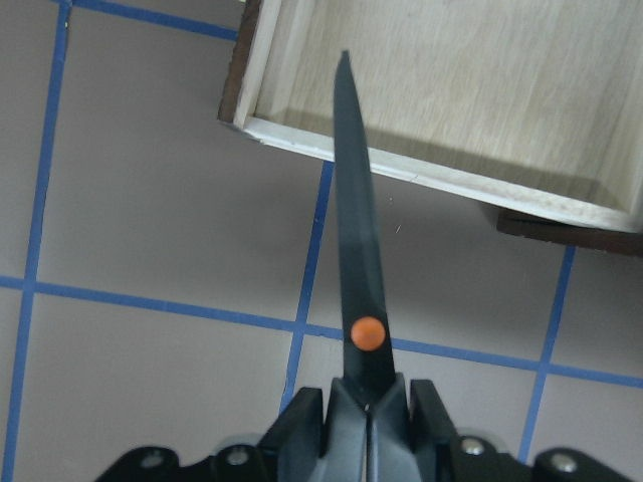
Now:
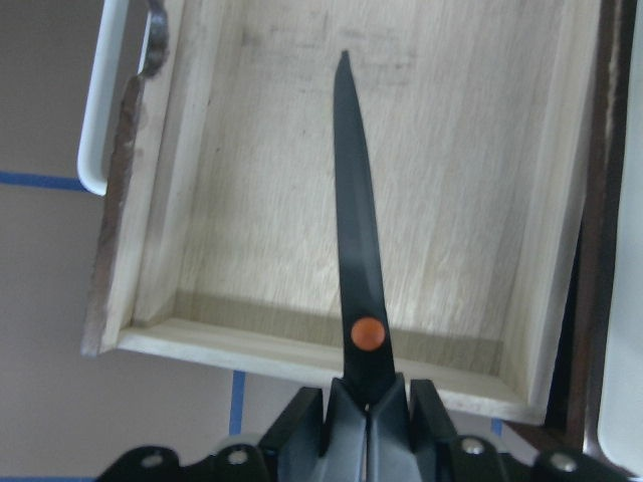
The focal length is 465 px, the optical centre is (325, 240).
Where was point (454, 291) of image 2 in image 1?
[556, 127]
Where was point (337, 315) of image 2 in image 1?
[437, 142]
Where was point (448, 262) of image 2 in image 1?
[554, 98]
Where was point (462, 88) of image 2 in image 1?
out of view
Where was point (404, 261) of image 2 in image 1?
[510, 94]
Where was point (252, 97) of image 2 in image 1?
out of view
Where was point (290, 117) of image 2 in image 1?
out of view
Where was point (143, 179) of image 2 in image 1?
out of view
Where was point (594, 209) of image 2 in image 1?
out of view
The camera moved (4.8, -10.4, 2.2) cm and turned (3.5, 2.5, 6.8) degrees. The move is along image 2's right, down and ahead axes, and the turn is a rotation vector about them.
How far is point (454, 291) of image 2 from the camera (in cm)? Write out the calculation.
Match in image 1: (556, 127)
Lens distortion: small
With the camera's turn undone = (556, 127) rotated by (-3.5, -2.5, -6.8) degrees = (515, 134)
Shift in y = 134 - 291 = -157 px
Pixels from centre = 134 - 240 = -106 px
Depth = (focal length * move down - pixels from centre * move ahead) / shift = (465 * (-10.4) - (-106) * 2.2) / (-157) = (-4836 - (-233.2)) / (-157) = -4602.8 / (-157) = 29.3 cm
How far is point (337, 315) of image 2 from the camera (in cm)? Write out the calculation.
Match in image 1: (437, 142)
Lens distortion: small
With the camera's turn undone = (437, 142) rotated by (-3.5, -2.5, -6.8) degrees = (404, 161)
Shift in y = 161 - 315 = -154 px
Pixels from centre = 161 - 240 = -79 px
Depth = (focal length * move down - pixels from centre * move ahead) / shift = (465 * (-10.4) - (-79) * 2.2) / (-154) = (-4836 - (-173.8)) / (-154) = -4662.2 / (-154) = 30.3 cm
